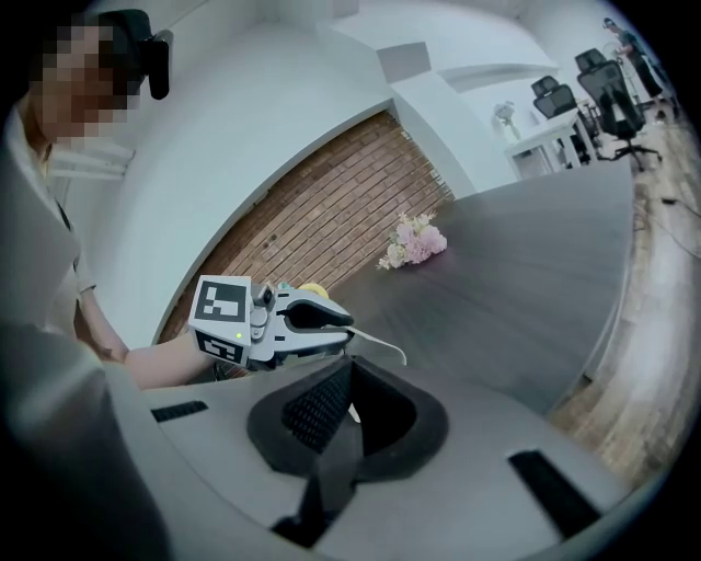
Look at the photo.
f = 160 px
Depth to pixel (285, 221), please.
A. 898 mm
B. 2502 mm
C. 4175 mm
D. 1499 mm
A
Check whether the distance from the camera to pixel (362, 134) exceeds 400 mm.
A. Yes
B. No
A
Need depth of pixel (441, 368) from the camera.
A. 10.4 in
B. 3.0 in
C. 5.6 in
C
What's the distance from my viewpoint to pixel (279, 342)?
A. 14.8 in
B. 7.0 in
B
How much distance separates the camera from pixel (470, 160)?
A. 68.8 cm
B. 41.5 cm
A
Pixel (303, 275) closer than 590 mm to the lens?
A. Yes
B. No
B
